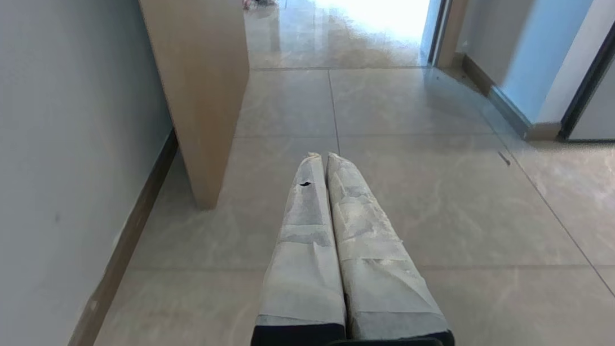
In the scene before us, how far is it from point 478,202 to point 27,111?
113.9 cm

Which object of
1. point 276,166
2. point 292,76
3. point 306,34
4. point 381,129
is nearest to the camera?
point 276,166

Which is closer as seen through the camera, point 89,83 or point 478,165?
point 89,83

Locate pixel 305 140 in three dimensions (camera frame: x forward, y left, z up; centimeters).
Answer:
(138.9, 0.8, 12.3)

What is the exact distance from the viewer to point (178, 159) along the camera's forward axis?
1.278 metres

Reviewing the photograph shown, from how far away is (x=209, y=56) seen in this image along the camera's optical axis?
1.052m

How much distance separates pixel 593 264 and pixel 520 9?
3.156ft

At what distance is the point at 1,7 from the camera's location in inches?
22.02

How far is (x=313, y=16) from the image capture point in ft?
8.455

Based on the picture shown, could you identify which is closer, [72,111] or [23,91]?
[23,91]

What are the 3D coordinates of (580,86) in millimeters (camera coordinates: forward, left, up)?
(1263, -904, 286)

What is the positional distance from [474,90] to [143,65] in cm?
138.6

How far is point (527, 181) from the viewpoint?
3.959 ft

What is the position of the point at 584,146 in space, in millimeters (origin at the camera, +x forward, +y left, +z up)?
(1358, -991, 95)

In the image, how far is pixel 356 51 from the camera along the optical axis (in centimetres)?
207.0

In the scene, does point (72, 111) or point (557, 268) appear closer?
point (72, 111)

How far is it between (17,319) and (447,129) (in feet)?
4.585

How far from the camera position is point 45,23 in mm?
660

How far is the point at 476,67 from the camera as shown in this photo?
174.0 centimetres

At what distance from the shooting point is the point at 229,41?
1356 millimetres

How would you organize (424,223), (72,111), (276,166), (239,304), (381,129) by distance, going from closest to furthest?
(72,111) < (239,304) < (424,223) < (276,166) < (381,129)

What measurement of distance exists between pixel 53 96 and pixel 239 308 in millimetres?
585

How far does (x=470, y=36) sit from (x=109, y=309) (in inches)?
71.92
